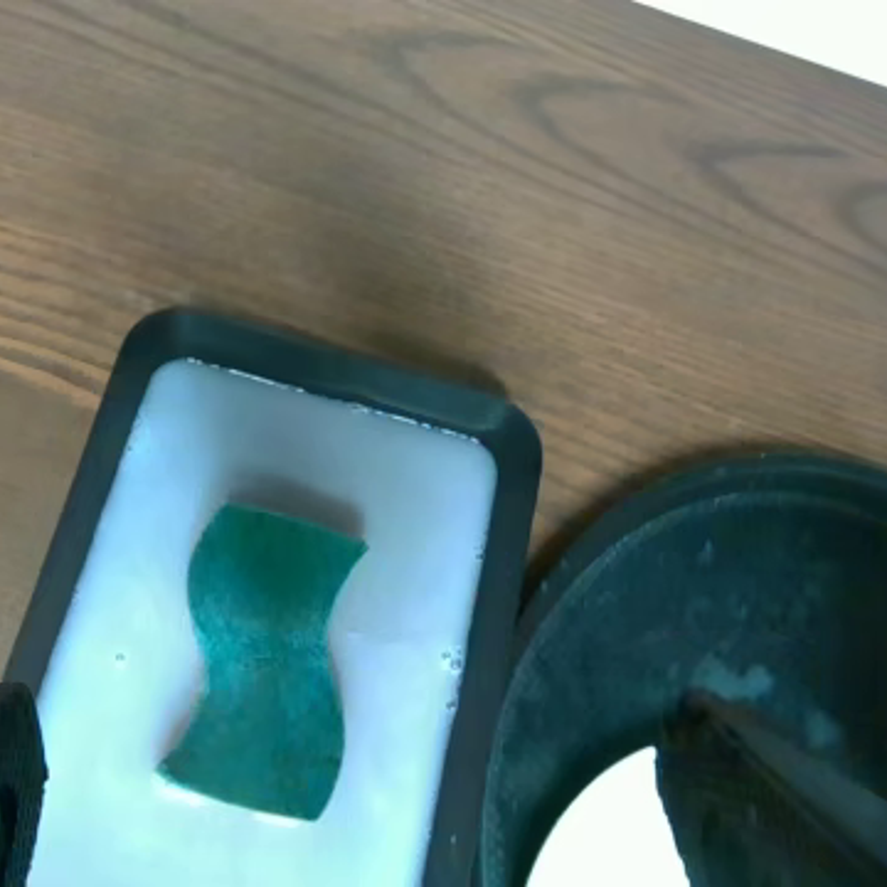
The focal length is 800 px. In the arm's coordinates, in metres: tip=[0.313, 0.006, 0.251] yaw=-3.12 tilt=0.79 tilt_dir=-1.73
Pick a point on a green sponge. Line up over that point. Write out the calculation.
Green sponge: at (257, 755)
Where the gripper would land: (244, 715)
Offset right in the picture ~ 0.006 m
Offset up in the picture ~ -0.014 m
Picture right, in the arm's axes = (cos(yaw), sin(yaw)) = (cos(-3.12), sin(-3.12)) = (-1.000, -0.022)
Picture up, in the arm's axes = (-sin(yaw), cos(yaw)) = (0.022, -1.000)
Move = offset right * picture right + offset up * picture up = 0.006 * (-1.000, -0.022) + (-0.014) * (0.022, -1.000) = (-0.006, 0.014) m
New position = tip + move = (0.313, 0.006) + (-0.006, 0.014) = (0.307, 0.020) m
Length of the move = sqrt((-0.006)**2 + 0.014**2) = 0.015 m
Lined up before moving (within 0.02 m)? 0.015 < 0.02, so yes
